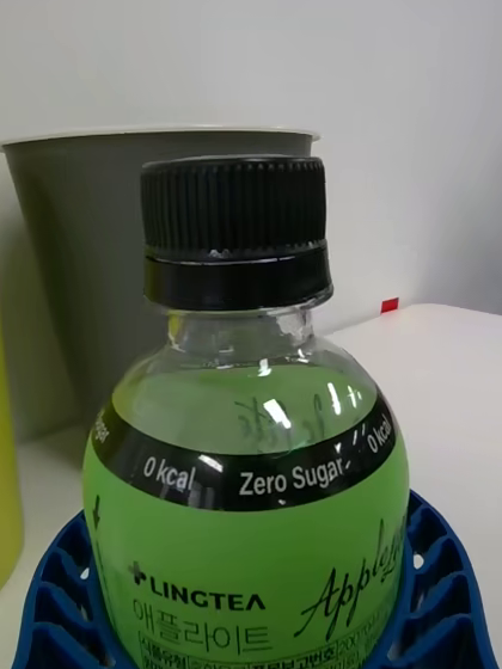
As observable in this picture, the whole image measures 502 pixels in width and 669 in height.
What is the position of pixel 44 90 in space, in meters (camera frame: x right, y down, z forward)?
(-0.153, -0.182, 0.350)

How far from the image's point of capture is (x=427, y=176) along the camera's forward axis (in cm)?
64.6

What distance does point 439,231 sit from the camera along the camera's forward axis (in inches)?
27.59

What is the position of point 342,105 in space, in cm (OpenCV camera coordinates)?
(10.3, -25.7, 52.4)

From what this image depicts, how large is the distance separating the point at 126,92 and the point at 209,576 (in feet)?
1.309

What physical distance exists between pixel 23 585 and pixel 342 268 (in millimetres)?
478

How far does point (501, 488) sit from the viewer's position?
1.012 feet

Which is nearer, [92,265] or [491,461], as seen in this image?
[92,265]

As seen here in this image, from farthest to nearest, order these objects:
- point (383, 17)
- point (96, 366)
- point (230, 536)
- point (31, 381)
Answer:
1. point (383, 17)
2. point (31, 381)
3. point (96, 366)
4. point (230, 536)

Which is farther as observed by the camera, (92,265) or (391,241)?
(391,241)

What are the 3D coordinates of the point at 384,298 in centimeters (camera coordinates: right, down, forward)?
(19.2, -5.2, 67.3)

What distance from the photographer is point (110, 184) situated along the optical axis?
9.13 inches

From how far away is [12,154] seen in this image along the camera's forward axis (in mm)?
252

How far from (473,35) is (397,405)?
1.734 ft

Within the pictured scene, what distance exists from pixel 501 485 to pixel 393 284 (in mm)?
406

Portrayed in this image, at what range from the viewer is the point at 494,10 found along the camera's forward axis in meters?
0.627

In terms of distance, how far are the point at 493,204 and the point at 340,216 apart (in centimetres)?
35.1

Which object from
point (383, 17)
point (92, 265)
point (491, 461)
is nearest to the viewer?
point (92, 265)

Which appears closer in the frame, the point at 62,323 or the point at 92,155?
the point at 92,155

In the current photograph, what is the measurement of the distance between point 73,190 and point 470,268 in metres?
0.707

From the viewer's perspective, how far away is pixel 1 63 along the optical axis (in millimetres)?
330

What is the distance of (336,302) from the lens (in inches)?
24.22

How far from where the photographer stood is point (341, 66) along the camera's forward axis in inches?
19.97
